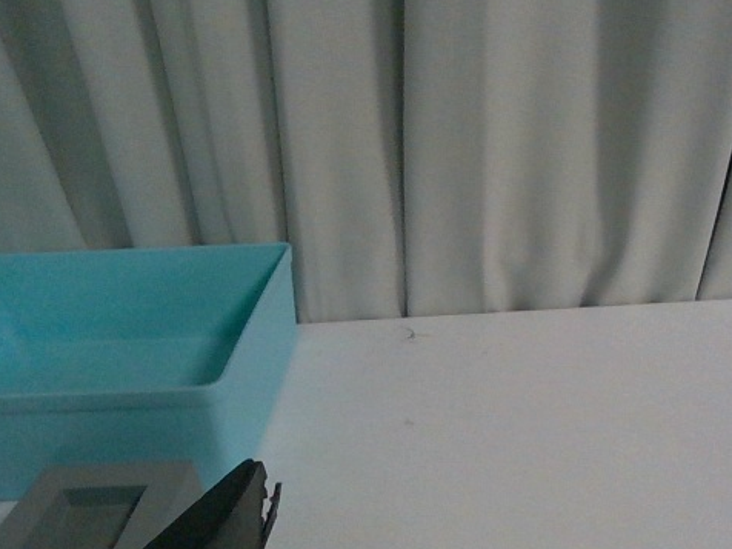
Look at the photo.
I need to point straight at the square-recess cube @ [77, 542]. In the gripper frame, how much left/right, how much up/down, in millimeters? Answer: Left by 209 millimeters; down by 202 millimeters
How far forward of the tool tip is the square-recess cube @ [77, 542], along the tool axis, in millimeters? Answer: 155 millimeters
